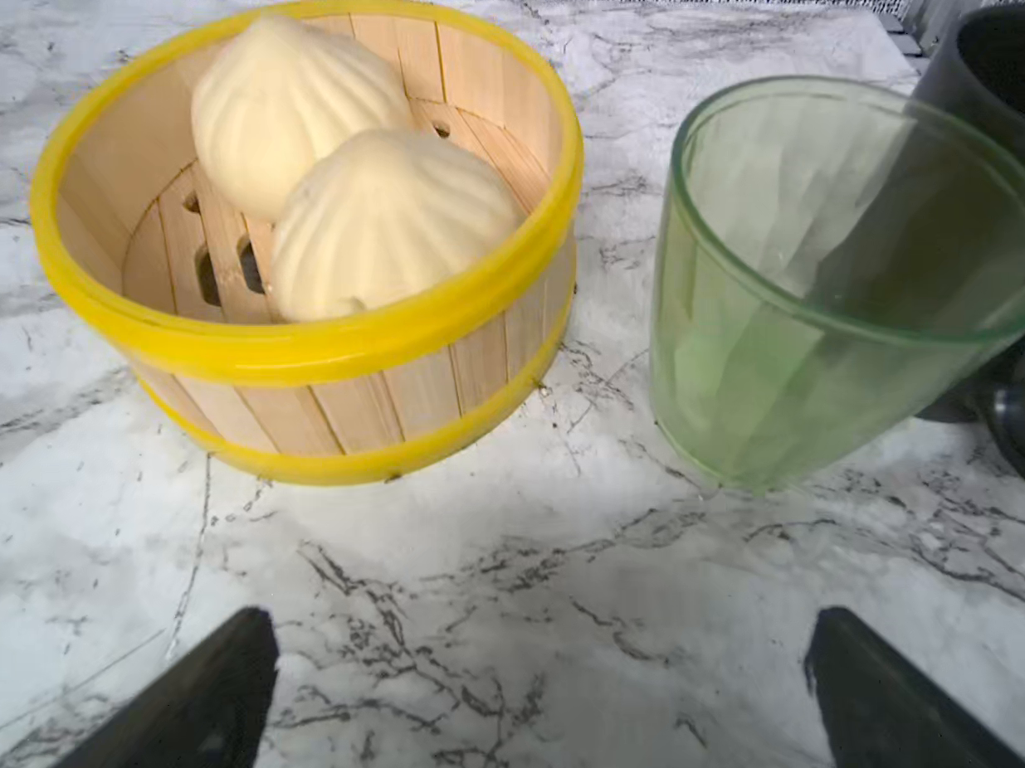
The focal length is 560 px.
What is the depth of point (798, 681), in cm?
15.0
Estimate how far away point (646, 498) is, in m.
0.178
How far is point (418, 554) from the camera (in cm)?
16.6
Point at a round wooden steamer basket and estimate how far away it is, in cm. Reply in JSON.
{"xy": [353, 398], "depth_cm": 14.6}
